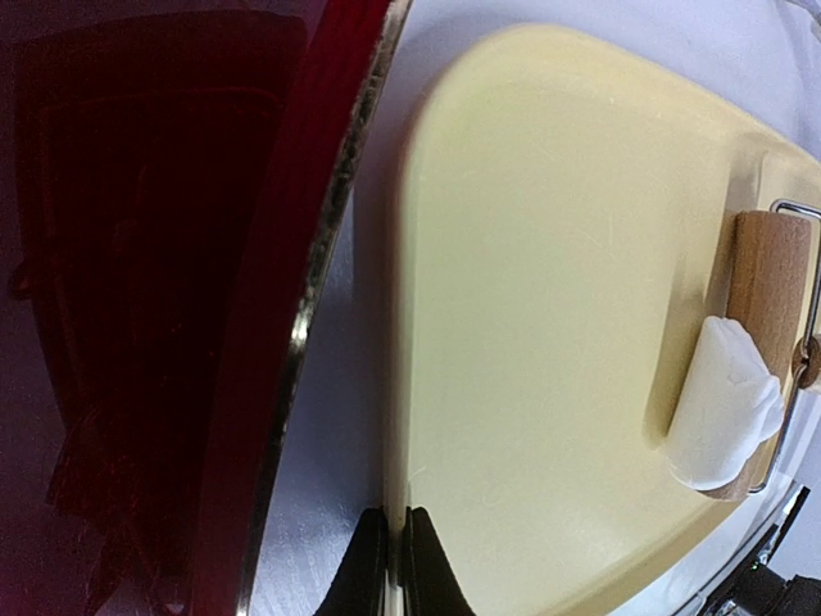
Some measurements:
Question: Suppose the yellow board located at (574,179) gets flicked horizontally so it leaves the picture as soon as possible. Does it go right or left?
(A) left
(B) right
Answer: B

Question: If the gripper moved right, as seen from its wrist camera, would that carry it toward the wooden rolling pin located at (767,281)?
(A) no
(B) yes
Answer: B

